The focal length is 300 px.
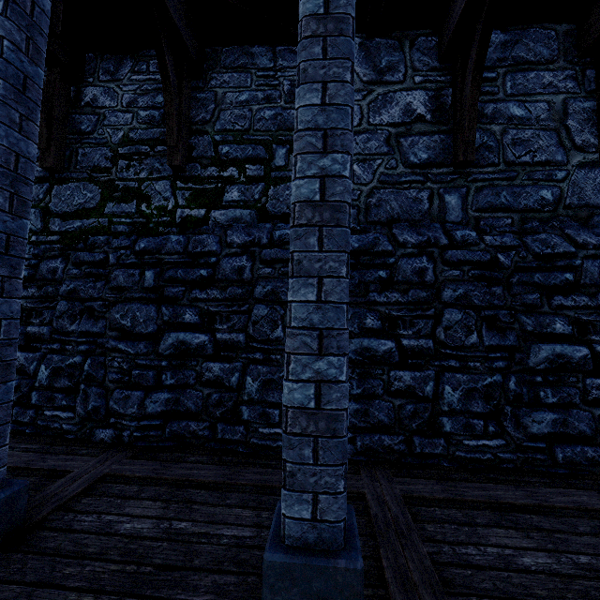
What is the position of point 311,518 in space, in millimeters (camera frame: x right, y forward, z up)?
(66, 1678, -1224)

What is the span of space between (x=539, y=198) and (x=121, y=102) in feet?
21.2

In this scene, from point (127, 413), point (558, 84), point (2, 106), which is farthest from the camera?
point (558, 84)

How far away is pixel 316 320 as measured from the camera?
1763 mm

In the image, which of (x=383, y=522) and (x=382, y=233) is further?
(x=382, y=233)

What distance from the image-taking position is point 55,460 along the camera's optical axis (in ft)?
11.0

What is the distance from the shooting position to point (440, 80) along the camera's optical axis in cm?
433

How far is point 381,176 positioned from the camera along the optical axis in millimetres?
4297

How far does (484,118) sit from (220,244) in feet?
13.6

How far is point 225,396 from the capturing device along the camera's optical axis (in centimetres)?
381

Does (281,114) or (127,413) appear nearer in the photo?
(127,413)

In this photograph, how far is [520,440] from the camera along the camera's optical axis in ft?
11.3

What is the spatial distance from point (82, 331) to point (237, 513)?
3324 mm

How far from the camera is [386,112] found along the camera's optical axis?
172 inches

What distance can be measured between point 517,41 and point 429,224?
9.69 feet

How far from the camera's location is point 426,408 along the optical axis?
3559 mm

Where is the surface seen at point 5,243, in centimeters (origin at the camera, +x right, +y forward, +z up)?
(-212, 216, 41)

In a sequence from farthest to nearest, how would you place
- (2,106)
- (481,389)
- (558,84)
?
1. (558,84)
2. (481,389)
3. (2,106)

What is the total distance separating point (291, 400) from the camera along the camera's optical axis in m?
1.74

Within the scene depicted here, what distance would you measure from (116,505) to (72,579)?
2.53 feet

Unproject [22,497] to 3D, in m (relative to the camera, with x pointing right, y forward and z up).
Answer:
(-2.07, 2.23, -1.47)

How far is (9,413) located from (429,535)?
3.33m

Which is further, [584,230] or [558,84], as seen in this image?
[558,84]
